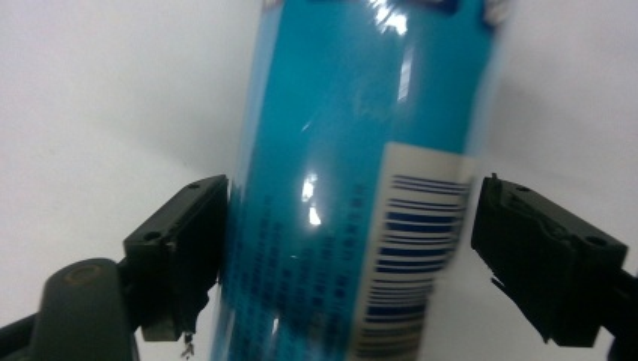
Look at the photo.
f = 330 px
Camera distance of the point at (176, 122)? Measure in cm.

Depth: 12.0 cm.

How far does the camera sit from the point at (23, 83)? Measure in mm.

Approximately 119 mm.

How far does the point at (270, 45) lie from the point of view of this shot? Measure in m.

The camera is 0.067 m from the point at (270, 45).

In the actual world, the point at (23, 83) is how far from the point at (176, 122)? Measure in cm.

Approximately 5.8 cm.

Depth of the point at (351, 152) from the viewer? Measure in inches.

Depth: 2.4 in.

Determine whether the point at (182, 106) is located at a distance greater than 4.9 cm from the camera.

yep

